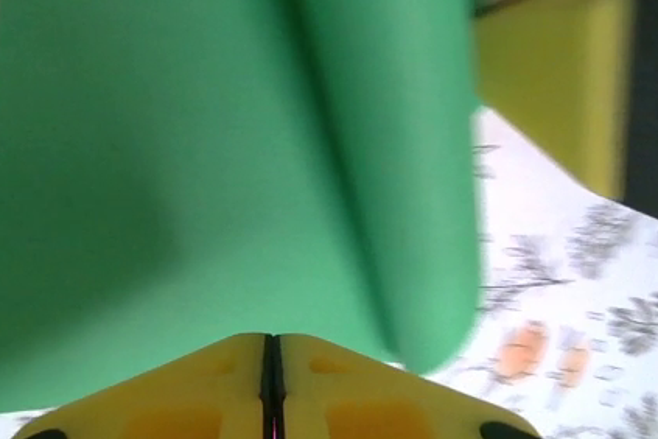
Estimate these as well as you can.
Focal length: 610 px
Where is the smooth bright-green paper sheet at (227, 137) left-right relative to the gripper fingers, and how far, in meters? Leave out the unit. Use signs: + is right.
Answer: -0.008
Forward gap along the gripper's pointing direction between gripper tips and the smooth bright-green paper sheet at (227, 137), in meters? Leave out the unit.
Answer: 0.028
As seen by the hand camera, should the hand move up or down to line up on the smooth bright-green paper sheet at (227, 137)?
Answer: up
